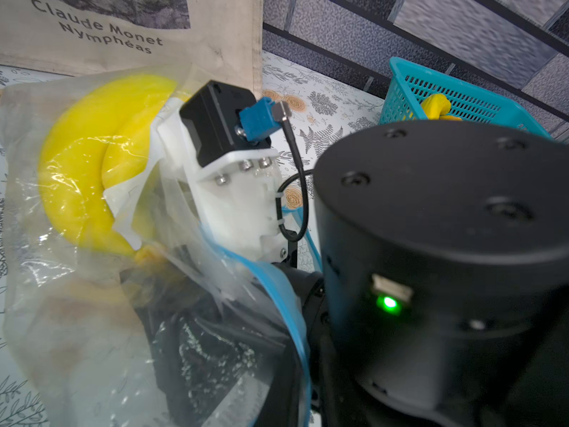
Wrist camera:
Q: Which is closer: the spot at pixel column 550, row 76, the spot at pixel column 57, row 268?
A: The spot at pixel column 57, row 268
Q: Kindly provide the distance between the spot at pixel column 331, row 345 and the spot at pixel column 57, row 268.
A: 22.0 cm
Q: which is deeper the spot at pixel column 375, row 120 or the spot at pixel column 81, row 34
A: The spot at pixel column 375, row 120
